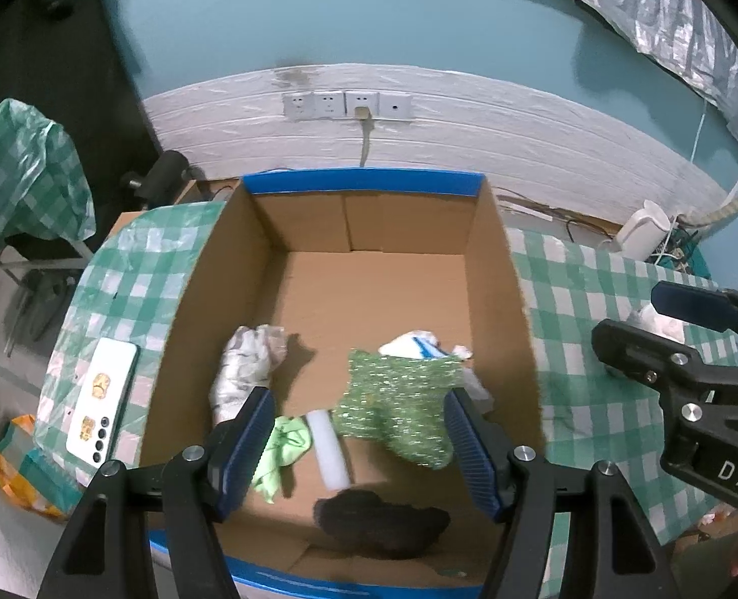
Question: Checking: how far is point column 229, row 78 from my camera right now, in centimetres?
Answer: 61.1 centimetres

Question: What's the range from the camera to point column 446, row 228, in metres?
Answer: 0.294 metres

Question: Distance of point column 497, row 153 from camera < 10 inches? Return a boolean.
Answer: false

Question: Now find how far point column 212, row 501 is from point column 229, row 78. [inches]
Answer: 36.1 inches

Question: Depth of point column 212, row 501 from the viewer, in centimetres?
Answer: 5.7 centimetres

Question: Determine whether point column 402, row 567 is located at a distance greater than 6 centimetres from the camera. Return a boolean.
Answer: true

